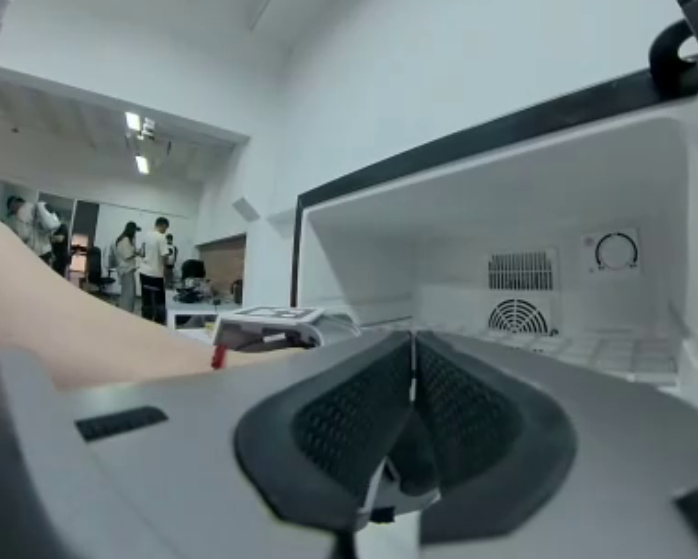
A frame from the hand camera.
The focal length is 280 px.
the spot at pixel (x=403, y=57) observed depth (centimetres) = 94
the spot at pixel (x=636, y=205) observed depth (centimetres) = 16
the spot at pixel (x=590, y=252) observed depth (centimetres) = 24
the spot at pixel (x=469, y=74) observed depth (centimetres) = 69
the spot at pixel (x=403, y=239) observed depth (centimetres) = 43
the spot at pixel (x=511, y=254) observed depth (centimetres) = 32
